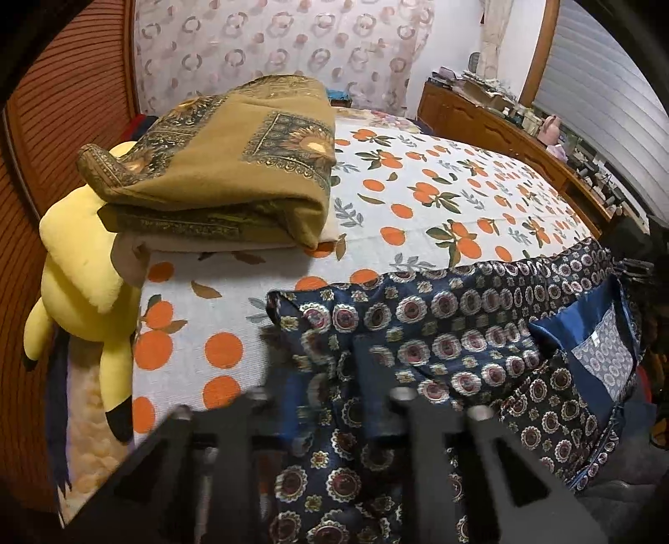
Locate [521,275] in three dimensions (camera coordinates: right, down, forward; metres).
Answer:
(0.147, -0.002, 0.160)

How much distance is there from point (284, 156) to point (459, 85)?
2.17m

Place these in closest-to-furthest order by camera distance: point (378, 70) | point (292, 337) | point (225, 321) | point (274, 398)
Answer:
point (274, 398), point (292, 337), point (225, 321), point (378, 70)

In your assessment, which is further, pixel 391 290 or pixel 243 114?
pixel 243 114

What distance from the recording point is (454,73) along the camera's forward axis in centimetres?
139.9

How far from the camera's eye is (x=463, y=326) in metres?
0.13

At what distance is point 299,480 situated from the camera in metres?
0.08

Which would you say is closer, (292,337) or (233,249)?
(292,337)

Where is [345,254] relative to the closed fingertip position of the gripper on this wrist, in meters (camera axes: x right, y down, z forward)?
(0.009, -0.051, 0.042)

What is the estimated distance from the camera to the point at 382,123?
114.8 centimetres

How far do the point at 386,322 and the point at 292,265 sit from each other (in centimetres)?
7.0

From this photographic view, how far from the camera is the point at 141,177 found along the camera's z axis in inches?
4.84

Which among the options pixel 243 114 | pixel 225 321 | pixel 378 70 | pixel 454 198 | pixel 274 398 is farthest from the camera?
pixel 378 70

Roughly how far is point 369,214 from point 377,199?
25 millimetres

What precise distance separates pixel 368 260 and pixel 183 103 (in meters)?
0.24

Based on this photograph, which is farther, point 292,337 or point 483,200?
point 483,200

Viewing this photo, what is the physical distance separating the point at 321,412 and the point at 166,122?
0.27 metres

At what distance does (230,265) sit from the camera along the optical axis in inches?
6.10

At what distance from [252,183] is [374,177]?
0.14 meters

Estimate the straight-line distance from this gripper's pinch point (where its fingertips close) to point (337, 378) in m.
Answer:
0.02

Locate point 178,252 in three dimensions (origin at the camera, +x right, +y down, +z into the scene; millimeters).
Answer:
(-107, -18, 155)

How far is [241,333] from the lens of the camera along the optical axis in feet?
0.43

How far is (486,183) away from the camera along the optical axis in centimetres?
28.3

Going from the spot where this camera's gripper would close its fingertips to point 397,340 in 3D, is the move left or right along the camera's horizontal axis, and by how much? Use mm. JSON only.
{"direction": "right", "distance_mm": 33}

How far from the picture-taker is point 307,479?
0.08 meters

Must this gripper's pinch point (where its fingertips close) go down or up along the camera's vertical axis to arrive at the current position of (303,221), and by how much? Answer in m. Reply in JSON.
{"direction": "up", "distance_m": 0.067}

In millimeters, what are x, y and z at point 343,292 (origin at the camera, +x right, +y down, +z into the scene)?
(5, 7, 129)
